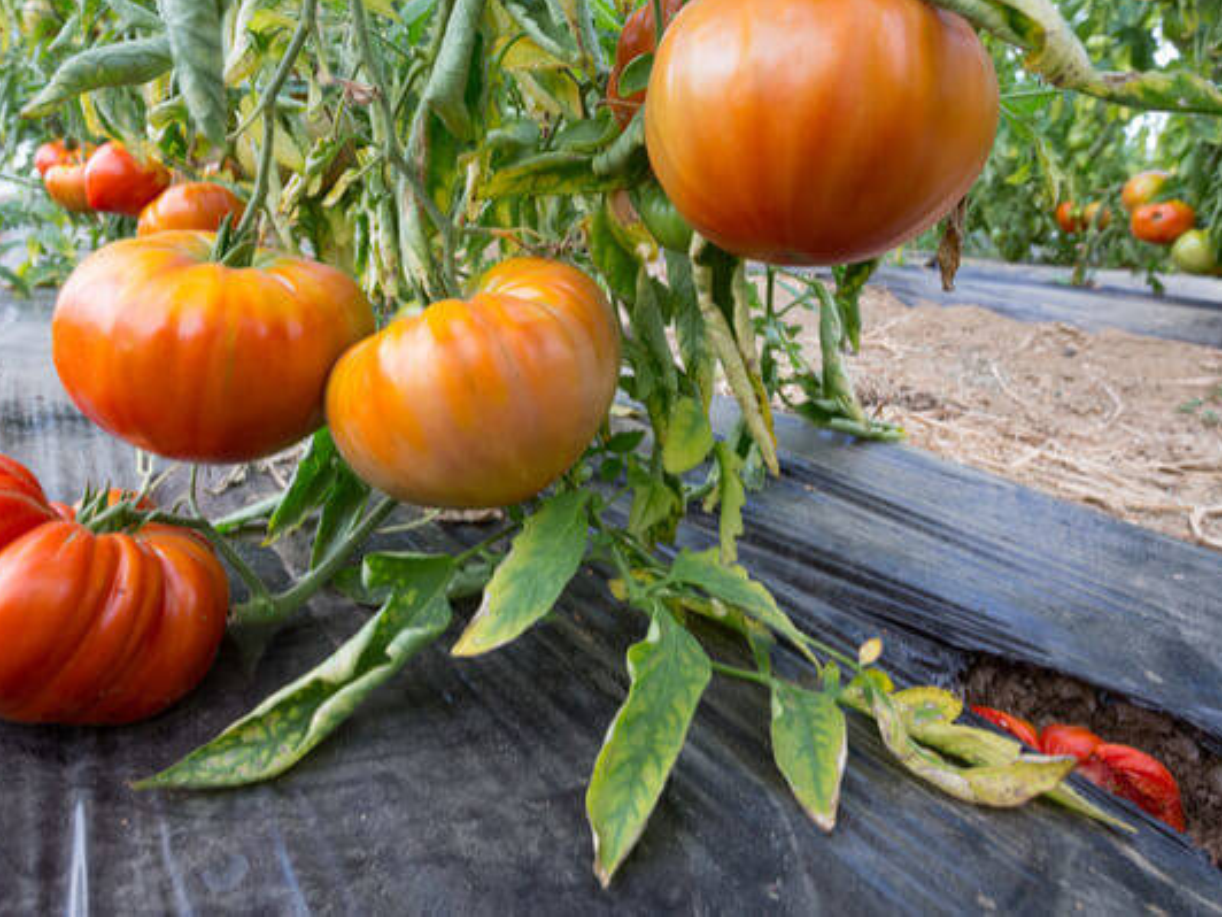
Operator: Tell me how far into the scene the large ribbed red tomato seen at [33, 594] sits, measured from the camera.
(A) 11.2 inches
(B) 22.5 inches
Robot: (A)
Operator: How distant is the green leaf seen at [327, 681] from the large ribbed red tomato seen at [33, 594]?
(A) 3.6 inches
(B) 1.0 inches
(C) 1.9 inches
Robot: (A)
